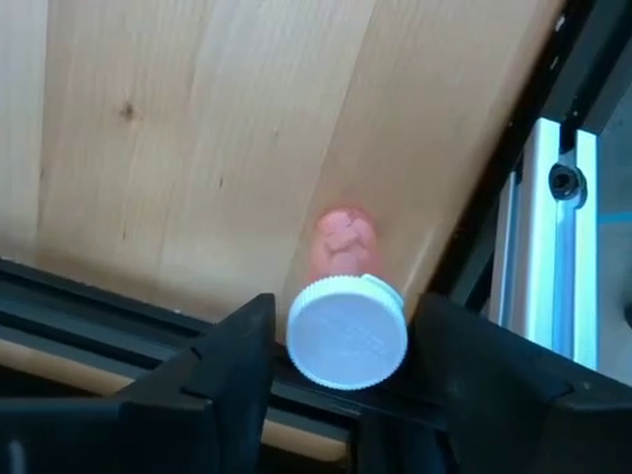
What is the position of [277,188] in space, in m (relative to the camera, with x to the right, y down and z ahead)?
(-0.014, -0.017, 0.147)

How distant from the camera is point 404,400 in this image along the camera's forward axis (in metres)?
0.16

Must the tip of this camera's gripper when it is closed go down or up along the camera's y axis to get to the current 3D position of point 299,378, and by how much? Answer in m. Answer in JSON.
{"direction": "down", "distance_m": 0.032}

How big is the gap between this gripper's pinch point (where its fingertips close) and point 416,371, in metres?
0.07

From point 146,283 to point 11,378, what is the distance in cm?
7.6

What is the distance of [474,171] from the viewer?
14.1 cm

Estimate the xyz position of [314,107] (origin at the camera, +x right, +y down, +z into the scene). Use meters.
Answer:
(-0.001, -0.041, 0.136)

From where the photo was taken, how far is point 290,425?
16.2 centimetres

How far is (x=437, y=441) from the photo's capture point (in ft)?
0.48

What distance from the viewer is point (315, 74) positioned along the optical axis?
0.13m

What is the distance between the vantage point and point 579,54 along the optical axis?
0.400ft

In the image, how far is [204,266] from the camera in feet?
0.53

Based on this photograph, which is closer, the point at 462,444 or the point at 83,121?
the point at 462,444

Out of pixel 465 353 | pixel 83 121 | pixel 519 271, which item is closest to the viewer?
pixel 465 353

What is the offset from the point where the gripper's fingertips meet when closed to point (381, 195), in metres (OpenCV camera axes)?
(0.015, -0.034, 0.036)

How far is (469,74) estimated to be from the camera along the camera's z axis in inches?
5.08

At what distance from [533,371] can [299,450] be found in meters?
0.14

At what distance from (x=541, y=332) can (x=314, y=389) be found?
0.08m

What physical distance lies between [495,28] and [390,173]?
2.01 inches

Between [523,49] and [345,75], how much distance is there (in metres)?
0.05

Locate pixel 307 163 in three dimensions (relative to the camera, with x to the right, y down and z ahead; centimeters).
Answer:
(-0.3, -2.4, 14.3)

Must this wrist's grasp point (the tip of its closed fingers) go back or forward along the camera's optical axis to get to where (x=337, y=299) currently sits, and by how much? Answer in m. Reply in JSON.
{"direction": "back", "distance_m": 0.021}

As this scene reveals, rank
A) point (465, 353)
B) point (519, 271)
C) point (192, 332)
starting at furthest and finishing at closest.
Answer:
point (192, 332) → point (519, 271) → point (465, 353)

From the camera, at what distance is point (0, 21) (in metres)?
0.13

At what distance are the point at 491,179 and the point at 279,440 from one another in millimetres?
135

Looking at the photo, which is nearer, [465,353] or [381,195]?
[465,353]

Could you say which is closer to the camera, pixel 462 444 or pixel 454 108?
pixel 462 444
